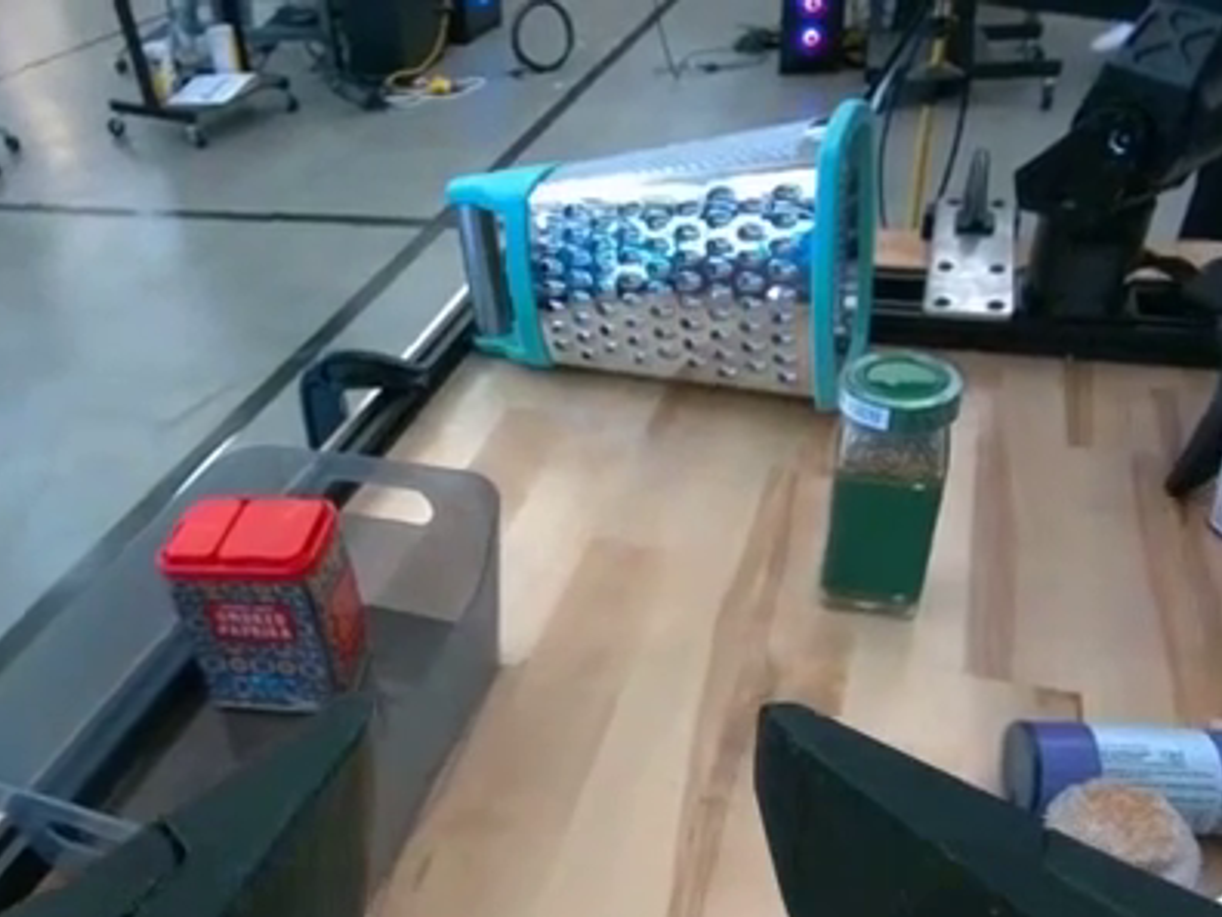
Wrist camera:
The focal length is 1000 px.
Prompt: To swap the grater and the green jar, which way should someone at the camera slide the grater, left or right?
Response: right

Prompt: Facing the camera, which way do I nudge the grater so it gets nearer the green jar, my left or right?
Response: left

